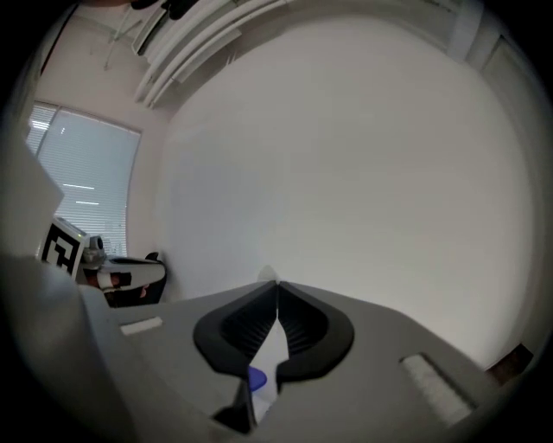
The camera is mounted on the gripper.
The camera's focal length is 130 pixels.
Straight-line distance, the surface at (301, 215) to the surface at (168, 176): 1111 mm.
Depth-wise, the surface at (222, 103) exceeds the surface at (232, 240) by 92 mm.
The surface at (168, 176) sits 849 mm from the camera.
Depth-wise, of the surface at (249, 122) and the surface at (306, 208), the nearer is the surface at (306, 208).
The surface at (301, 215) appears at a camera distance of 423 mm.
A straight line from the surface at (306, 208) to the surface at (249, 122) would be 496 mm long.
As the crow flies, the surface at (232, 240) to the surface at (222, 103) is 857 mm.
